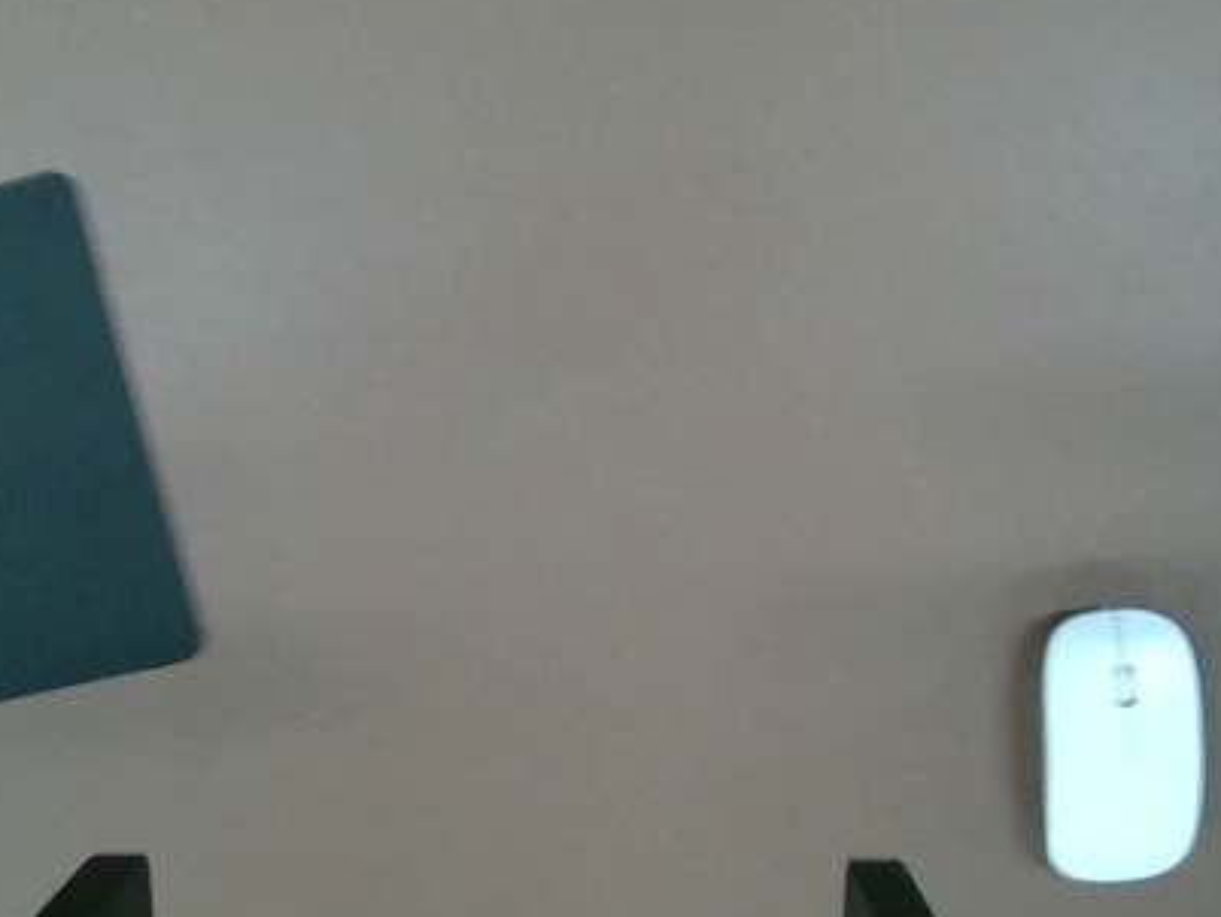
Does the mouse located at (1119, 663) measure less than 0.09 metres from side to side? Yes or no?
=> yes
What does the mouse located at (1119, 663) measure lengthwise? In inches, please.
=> approx. 4.3 inches
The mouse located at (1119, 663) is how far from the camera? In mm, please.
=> approx. 445 millimetres
